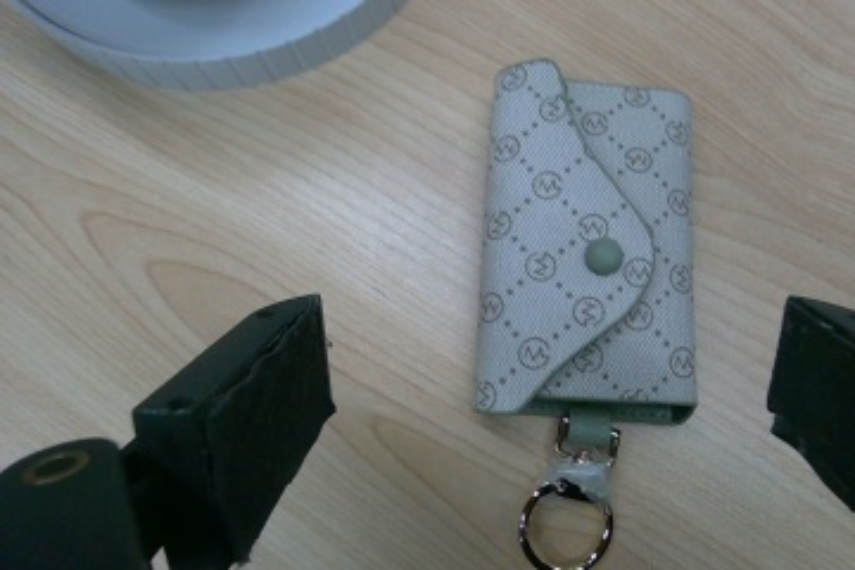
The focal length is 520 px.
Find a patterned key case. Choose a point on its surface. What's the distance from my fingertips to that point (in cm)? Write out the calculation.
Where the fingertips would meet: pixel (543, 314), depth ≈ 11.2 cm
Patterned key case: pixel (585, 307), depth ≈ 14.1 cm
Ahead = object depth − fingertip depth = 14.1 − 11.2 = 2.9 cm
Right of the fingertips ≈ 1.4 cm
Down from the fingertips ≈ 0.0 cm
Straight-line distance = √(ahead² + right² + down²) = √(2.9² + 1.4² + 0.0²) = 3.2 cm
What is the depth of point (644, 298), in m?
0.146
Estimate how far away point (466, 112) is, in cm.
18.1
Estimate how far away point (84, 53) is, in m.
0.173
